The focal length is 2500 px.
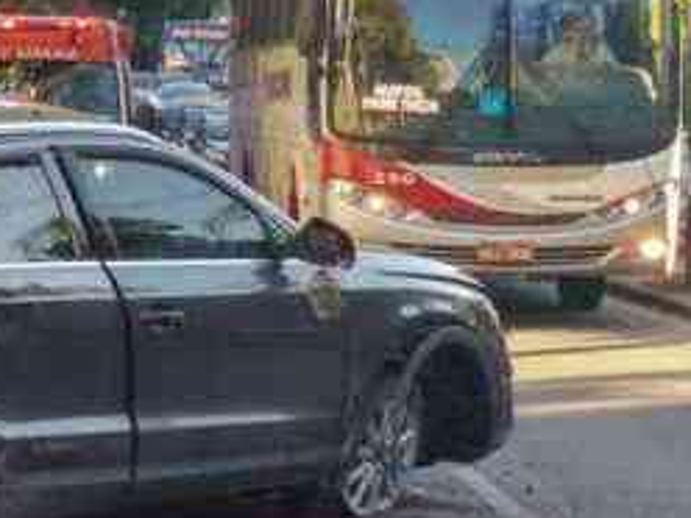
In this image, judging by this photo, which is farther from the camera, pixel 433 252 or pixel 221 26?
pixel 221 26

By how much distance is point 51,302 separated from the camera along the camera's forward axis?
8817mm

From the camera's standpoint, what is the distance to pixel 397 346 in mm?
10256

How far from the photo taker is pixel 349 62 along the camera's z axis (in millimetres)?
18615

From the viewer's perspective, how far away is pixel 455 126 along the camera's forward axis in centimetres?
1858

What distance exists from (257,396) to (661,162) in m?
9.39

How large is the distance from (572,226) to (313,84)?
2210mm

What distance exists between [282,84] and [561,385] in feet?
22.1

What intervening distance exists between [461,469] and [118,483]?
9.60 ft

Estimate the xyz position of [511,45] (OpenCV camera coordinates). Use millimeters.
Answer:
(1219, -1572, 18573)

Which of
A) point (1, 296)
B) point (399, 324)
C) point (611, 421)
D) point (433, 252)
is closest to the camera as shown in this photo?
point (1, 296)

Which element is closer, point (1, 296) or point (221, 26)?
point (1, 296)

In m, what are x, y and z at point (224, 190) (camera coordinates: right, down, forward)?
(-0.47, -0.26, 9.70)

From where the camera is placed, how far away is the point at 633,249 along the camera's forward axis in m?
18.5

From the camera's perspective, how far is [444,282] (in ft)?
34.7

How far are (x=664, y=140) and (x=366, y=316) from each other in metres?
8.82

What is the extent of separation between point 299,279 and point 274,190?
12.3m

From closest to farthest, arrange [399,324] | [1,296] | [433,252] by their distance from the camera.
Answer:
[1,296], [399,324], [433,252]

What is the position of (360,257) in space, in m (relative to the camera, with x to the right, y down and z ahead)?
(0.06, -0.01, 10.33)

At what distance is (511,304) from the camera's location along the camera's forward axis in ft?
68.9

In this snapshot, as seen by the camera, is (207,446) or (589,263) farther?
(589,263)

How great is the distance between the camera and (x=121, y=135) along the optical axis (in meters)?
9.40

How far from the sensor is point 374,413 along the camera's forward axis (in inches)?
400
